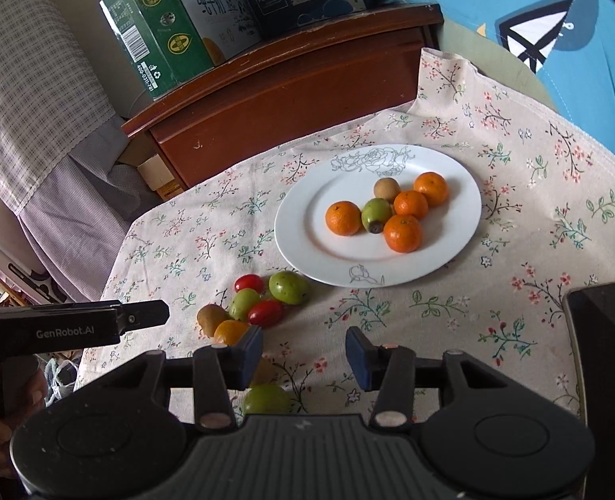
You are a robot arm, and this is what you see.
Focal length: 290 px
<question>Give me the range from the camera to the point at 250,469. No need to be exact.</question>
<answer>approx. 4 cm</answer>
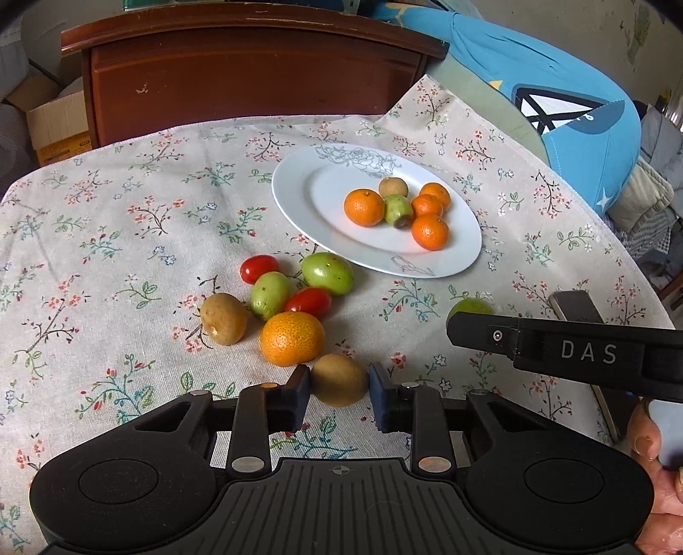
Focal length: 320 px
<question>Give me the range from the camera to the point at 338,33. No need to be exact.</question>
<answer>approx. 28 cm</answer>
